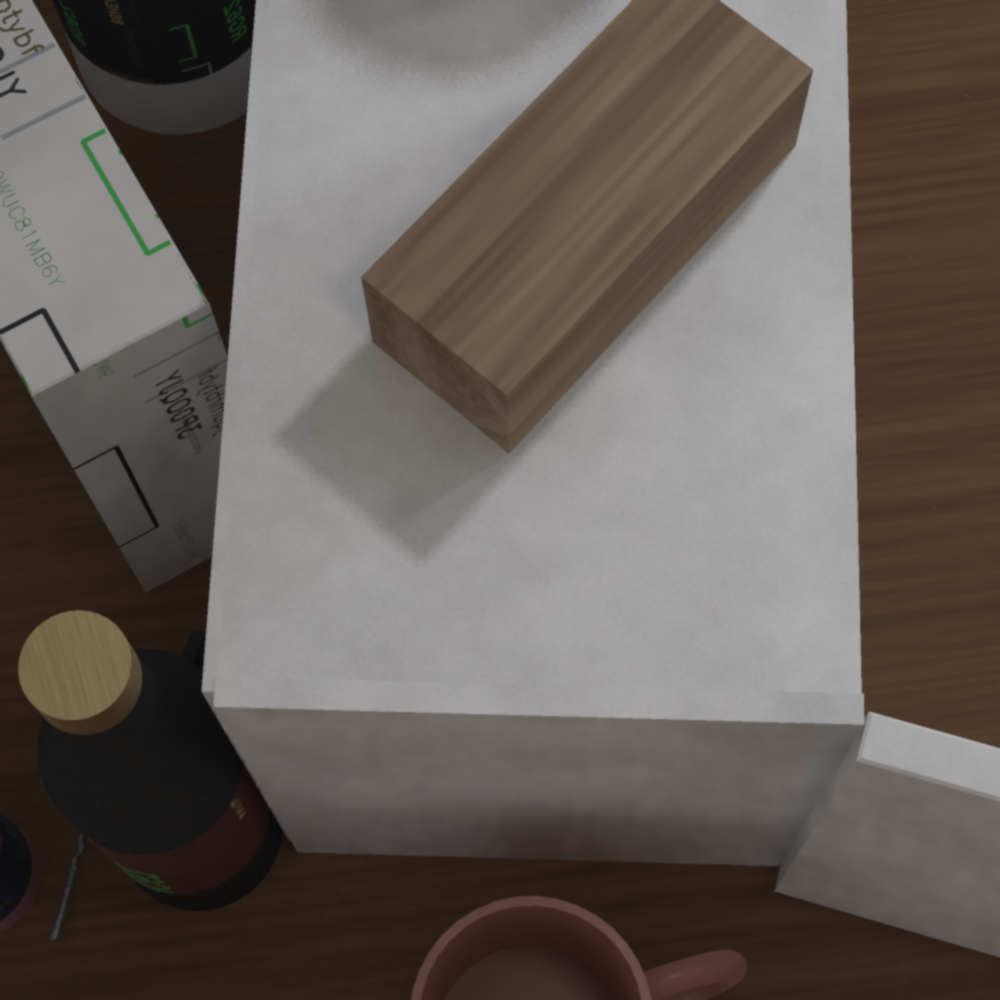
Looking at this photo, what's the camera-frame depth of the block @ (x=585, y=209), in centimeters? 58.9cm.
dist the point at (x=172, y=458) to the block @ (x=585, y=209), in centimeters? 20.7cm.
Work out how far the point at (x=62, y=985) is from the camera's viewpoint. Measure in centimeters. 78.4cm.
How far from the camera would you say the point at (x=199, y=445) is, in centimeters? 73.8cm.
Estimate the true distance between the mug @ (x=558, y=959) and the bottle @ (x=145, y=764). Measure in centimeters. 21.0cm.
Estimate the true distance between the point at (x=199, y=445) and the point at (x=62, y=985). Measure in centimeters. 20.4cm.
